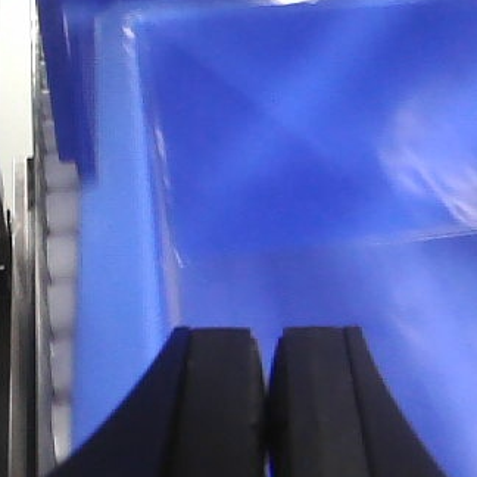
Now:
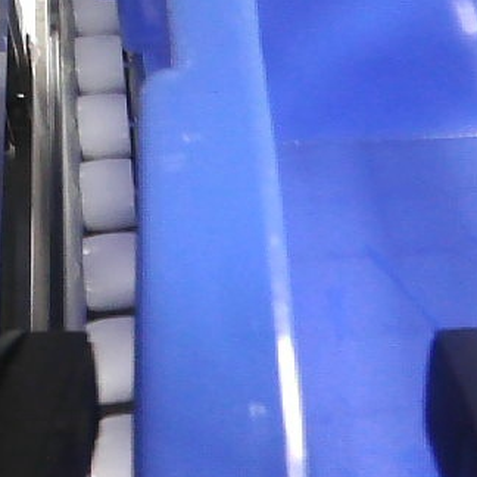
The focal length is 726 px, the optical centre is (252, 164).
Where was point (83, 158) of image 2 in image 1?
[52, 281]
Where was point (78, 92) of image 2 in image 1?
[48, 232]
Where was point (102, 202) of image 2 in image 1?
[66, 311]
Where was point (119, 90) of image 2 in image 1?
[75, 229]
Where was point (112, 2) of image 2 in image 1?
[73, 166]
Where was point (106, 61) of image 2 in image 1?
[70, 208]
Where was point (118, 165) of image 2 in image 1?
[79, 283]
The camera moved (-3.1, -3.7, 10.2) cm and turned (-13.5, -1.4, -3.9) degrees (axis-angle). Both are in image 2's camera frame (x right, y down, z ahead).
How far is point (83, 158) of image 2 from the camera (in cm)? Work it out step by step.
Match in image 1: (52, 281)
Lens distortion: small
Corrected for the turn = (52, 281) rotated by (13.5, 1.4, 3.9) degrees = (71, 96)
Disparity in y = 96 - 158 = -62 px
Pixels from centre = 96 - 164 = -68 px
Depth = (focal length × move down - pixels from centre × move ahead) / disparity = (726 × (-3.7) - (-68) × 10.2) / (-62) = (-2686.2 - (-693.6)) / (-62) = -1992.6 / (-62) = 32.1 cm
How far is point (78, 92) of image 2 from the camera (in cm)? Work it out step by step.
Match in image 1: (48, 232)
Lens distortion: small
Corrected for the turn = (48, 232) rotated by (13.5, 1.4, 3.9) degrees = (67, 47)
Disparity in y = 47 - 92 = -45 px
Pixels from centre = 47 - 164 = -117 px
Depth = (focal length × move down - pixels from centre × move ahead) / disparity = (726 × (-3.7) - (-117) × 10.2) / (-45) = (-2686.2 - (-1193.4)) / (-45) = -1492.8 / (-45) = 33.2 cm
